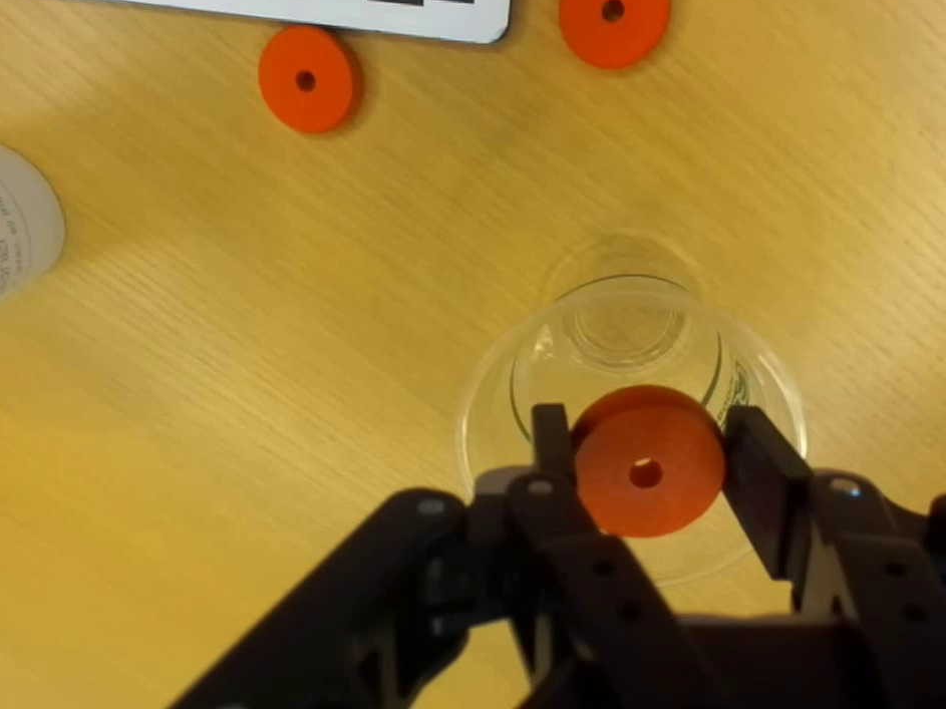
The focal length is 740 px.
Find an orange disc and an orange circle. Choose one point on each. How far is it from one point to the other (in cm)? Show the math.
Orange disc: at (309, 73), depth ≈ 27.1 cm
Orange circle: at (644, 434), depth ≈ 16.7 cm
Difference across the image ≈ 16.1 cm
Depth difference = 27.1 − 16.7 = 10.4 cm
Total distance = √(difference across the image² + depth difference²) = √(16.1² + 10.4²) = 19.2 cm
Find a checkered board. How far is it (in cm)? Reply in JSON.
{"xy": [434, 23], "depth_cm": 25.7}
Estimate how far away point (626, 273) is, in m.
0.293
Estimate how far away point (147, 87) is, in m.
0.286
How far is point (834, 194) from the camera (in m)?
0.271
